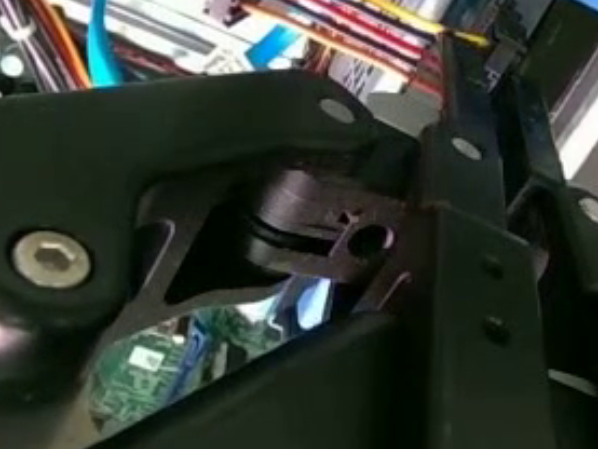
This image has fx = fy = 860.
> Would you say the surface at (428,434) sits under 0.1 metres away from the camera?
Yep.
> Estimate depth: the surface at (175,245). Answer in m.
0.098 metres.
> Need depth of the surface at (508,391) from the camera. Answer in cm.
7.6 centimetres.
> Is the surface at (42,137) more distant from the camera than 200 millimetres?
Nope.
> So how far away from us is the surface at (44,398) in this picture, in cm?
7.6 centimetres.
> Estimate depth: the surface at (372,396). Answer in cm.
8.1 centimetres.
